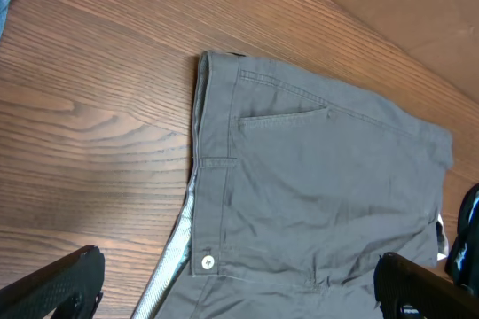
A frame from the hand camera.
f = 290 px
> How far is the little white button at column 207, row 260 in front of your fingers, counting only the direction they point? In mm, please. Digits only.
173
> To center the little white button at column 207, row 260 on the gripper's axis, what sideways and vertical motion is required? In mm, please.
left by 39 and down by 175
